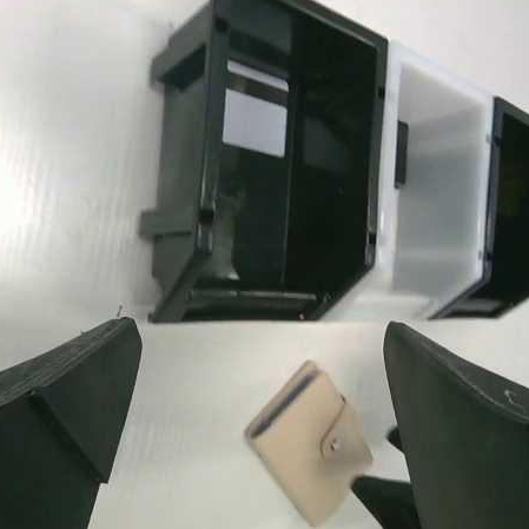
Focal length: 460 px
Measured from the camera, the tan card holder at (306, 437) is 35.1 cm away.
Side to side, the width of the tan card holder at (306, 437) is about 8.4 cm.
